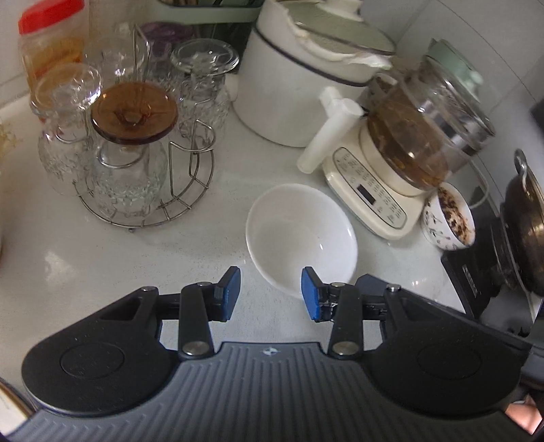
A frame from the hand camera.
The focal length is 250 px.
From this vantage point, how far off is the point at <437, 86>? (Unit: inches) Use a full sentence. The camera is separated from the point at <437, 86> by 9.1 inches.
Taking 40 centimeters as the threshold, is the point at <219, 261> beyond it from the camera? no
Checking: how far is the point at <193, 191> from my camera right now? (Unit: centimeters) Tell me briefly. The depth of the point at <193, 191> is 27.5 centimeters.
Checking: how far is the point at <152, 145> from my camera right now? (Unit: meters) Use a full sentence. Looking through the camera, the point at <152, 145> is about 0.170 meters away.
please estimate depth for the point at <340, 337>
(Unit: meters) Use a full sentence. The range from the camera to the point at <340, 337> is 0.065 meters.
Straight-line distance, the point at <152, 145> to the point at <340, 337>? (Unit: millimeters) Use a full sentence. The segment joining the point at <152, 145> and the point at <340, 337> has a length of 174 millimeters.
